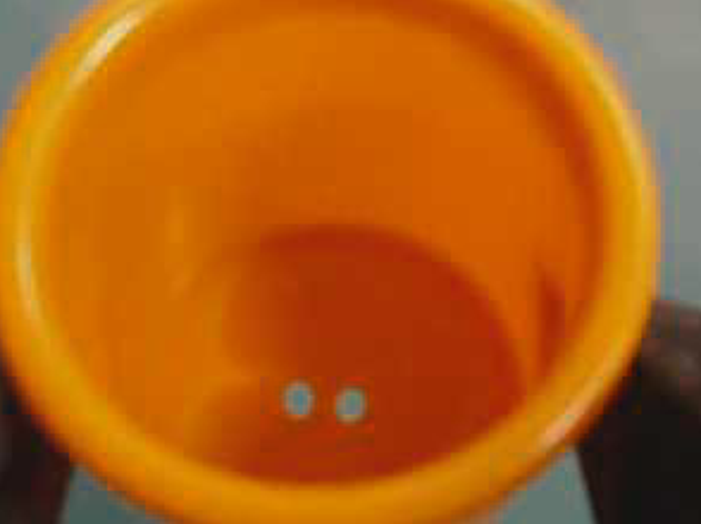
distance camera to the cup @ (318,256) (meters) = 0.160
